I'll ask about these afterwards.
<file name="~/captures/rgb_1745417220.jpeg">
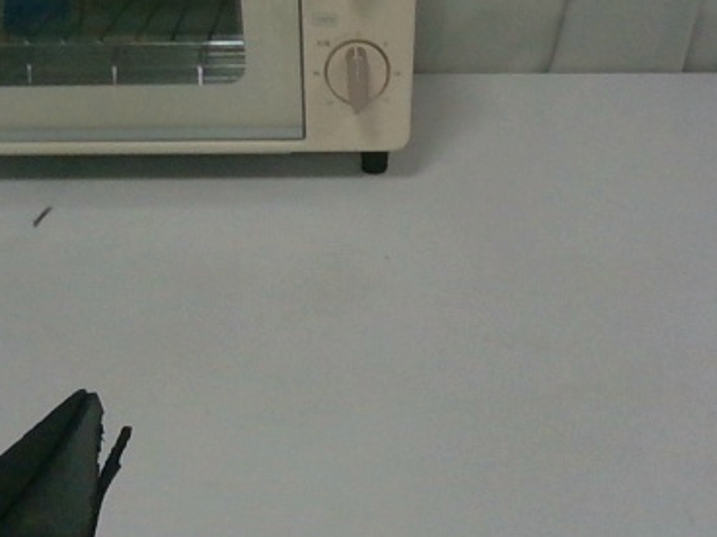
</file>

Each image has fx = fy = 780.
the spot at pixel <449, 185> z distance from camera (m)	0.517
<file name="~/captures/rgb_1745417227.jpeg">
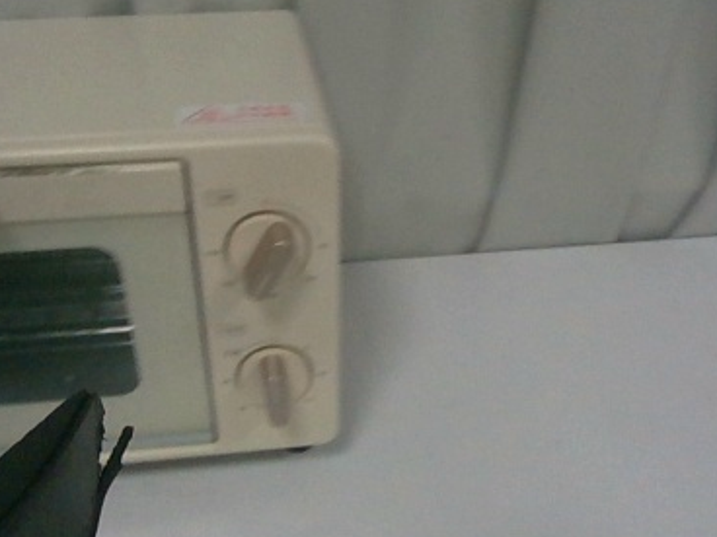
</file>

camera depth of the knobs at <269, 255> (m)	0.331
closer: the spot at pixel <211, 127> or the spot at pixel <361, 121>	spot at pixel <211, 127>
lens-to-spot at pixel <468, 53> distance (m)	0.522
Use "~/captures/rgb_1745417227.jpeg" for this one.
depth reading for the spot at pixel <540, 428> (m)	0.467
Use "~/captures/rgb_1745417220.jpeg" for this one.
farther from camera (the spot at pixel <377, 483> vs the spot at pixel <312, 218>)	spot at pixel <312, 218>
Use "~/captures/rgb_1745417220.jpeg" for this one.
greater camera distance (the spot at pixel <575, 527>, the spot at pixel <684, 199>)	spot at pixel <684, 199>
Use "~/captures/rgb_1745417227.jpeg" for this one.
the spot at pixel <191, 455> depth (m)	0.395
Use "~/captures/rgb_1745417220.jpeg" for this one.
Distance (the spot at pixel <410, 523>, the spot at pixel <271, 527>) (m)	0.052
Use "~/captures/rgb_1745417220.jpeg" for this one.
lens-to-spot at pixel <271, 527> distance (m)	0.296
